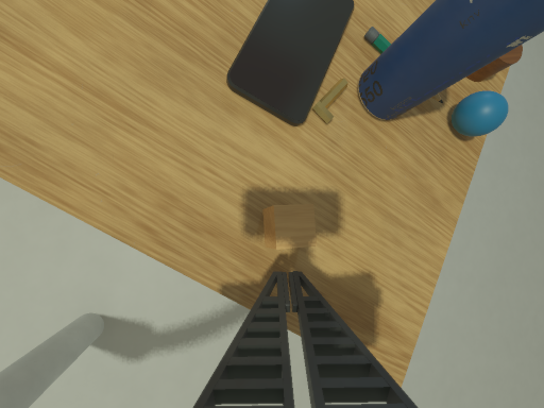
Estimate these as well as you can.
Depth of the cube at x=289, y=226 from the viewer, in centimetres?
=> 15.4
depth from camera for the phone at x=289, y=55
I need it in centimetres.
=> 19.2
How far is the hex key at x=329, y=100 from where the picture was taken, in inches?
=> 7.8
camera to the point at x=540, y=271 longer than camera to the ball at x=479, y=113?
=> Yes.
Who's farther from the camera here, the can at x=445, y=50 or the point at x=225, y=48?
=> point at x=225, y=48
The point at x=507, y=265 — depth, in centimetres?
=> 137.3
